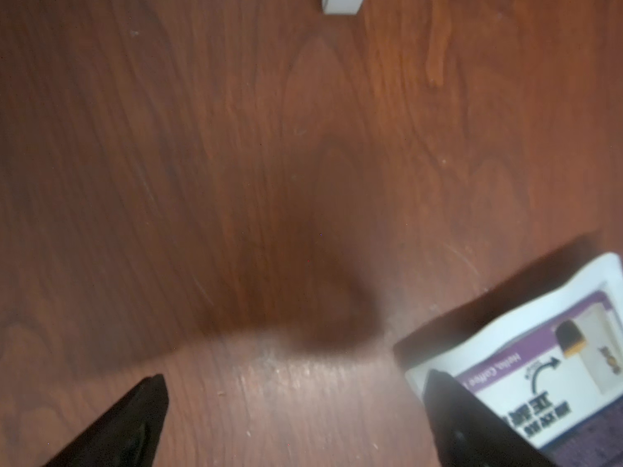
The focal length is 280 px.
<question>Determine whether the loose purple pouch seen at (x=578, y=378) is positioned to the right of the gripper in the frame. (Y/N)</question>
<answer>Y</answer>
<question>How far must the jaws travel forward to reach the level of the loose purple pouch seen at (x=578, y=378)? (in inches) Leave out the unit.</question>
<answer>0.7</answer>
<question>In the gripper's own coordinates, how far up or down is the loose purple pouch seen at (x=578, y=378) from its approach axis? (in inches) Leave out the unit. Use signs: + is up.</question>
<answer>-0.9</answer>
